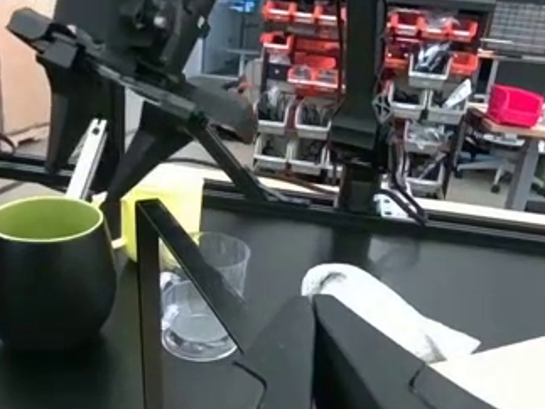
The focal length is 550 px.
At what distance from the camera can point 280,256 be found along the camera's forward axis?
2.066 ft

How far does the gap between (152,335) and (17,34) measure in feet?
0.773

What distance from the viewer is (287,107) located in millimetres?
2367

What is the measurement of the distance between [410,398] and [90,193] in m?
0.727

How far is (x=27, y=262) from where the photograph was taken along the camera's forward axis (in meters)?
0.377

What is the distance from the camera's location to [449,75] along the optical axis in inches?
88.43

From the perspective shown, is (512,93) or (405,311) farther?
(512,93)

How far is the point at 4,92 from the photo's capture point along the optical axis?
133.80 inches

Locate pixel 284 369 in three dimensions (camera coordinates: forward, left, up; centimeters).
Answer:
(7.1, -0.2, -2.2)

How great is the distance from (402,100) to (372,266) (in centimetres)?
179.0

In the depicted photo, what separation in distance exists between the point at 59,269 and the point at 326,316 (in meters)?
0.338

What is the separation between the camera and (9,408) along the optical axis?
14.15 inches

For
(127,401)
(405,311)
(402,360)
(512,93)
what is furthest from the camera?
(512,93)

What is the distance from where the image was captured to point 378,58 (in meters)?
0.664

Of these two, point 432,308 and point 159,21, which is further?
point 432,308

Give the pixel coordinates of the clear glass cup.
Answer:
[196,298]

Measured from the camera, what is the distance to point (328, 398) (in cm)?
8.4

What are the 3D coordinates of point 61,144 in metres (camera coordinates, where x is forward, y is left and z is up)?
(0.386, 0.150, 0.042)
